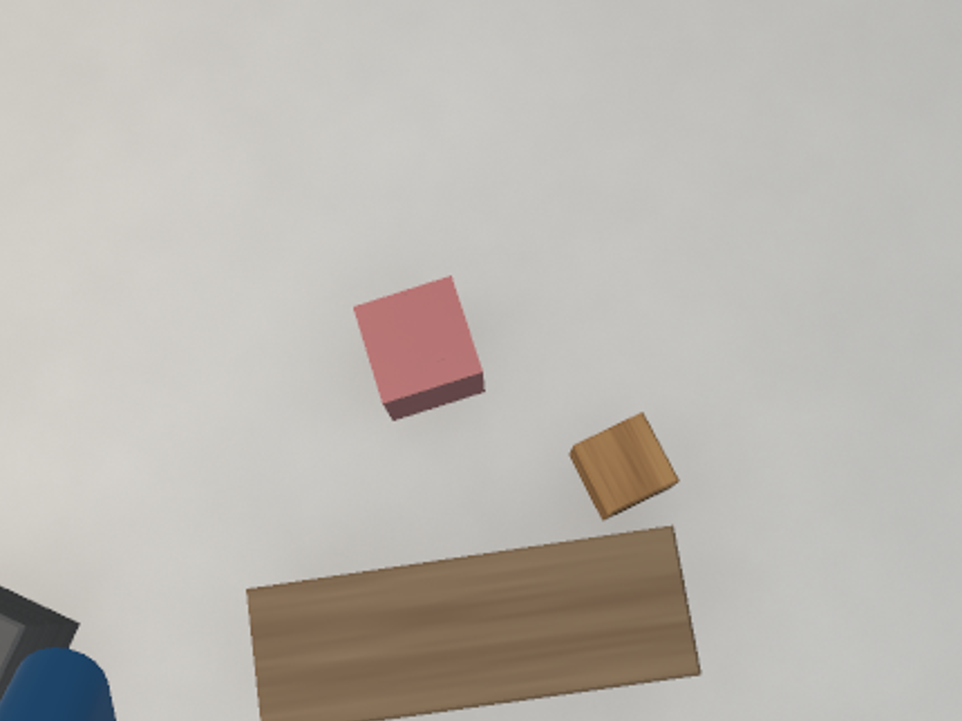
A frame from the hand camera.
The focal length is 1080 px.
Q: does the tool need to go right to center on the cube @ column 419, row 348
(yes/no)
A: No
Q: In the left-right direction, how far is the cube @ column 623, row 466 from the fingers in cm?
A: Right 4 cm
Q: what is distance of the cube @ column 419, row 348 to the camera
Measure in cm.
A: Approx. 30 cm
